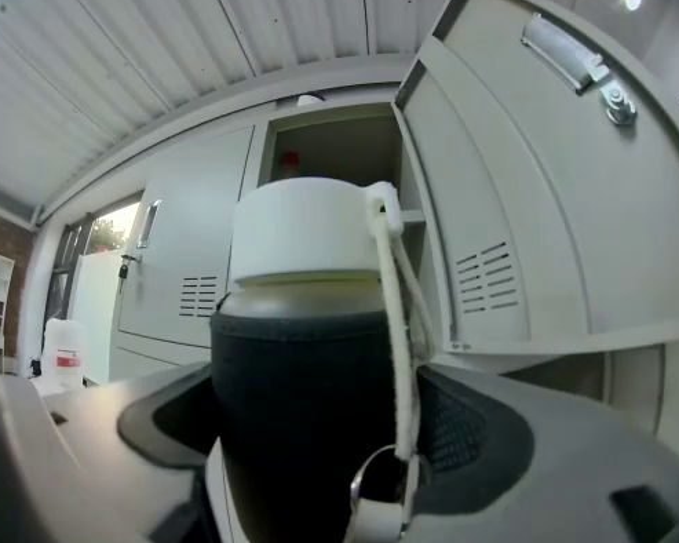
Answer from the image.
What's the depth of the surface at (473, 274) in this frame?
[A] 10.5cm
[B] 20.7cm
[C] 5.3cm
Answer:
B
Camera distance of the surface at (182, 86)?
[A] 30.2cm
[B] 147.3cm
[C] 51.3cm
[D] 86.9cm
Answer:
D
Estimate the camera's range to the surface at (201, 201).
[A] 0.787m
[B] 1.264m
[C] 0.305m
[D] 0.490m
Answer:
C
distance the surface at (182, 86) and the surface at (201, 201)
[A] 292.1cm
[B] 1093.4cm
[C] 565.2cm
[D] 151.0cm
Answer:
D
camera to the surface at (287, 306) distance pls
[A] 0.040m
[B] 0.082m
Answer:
B
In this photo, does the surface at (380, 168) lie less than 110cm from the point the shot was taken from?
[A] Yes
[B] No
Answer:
A
